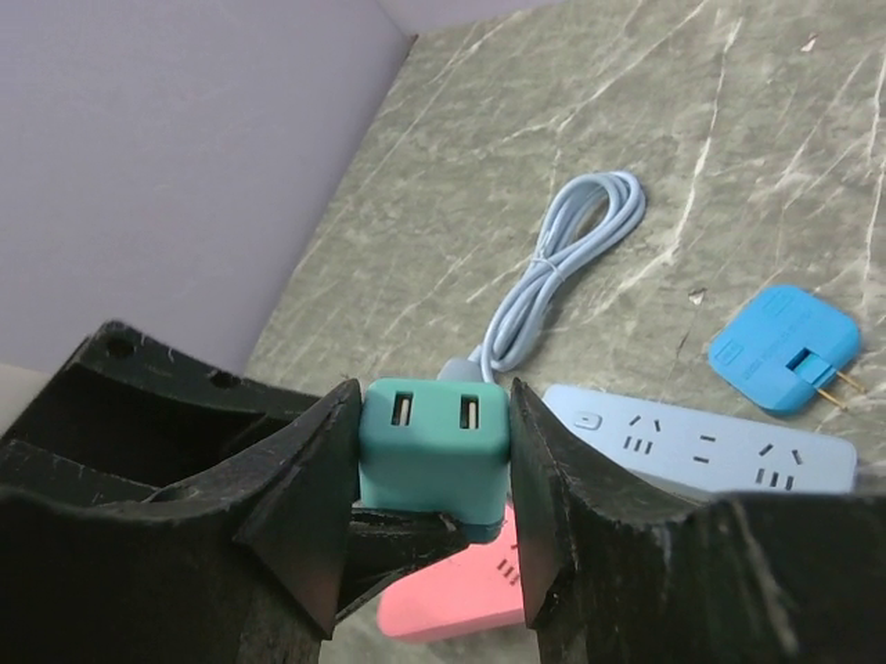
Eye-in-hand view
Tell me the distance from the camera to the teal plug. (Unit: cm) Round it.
13 centimetres

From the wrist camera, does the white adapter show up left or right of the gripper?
right

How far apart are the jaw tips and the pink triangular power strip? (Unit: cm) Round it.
23 centimetres

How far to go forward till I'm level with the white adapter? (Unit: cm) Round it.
6 centimetres

